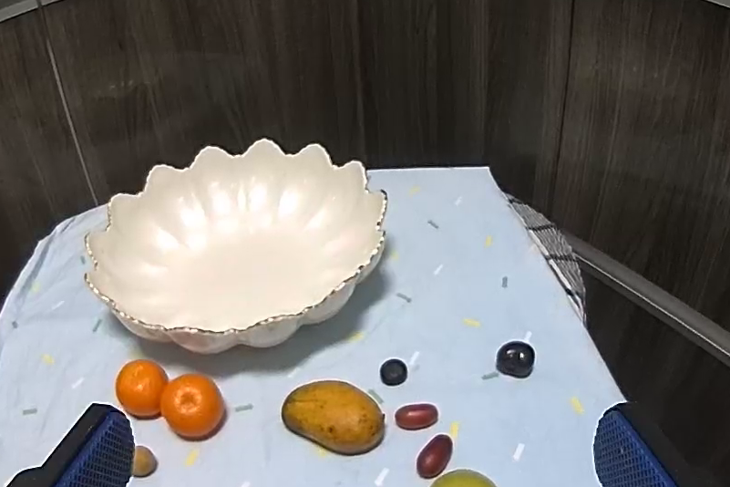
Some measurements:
The width across the mango at (336,415) works out to 0.047 meters.
Taking depth into account, the scalloped white ceramic bowl at (251,246) and the mango at (336,415) are 0.251 meters apart.
